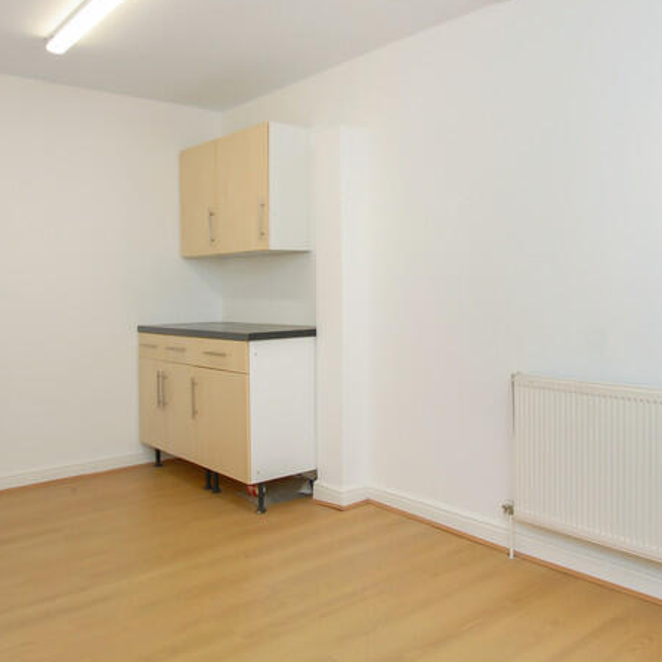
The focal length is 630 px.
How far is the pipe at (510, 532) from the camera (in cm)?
270.4
